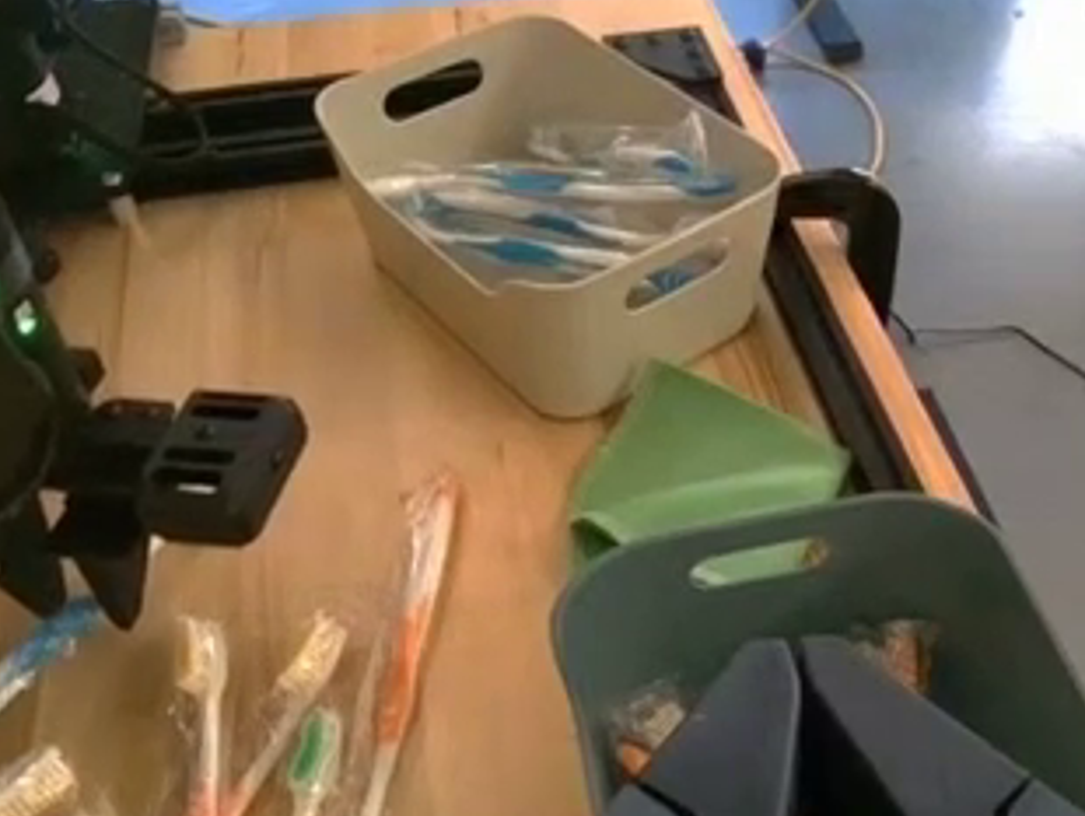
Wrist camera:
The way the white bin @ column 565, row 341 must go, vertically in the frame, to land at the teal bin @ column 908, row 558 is down.
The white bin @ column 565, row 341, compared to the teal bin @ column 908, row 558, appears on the left side in the image.
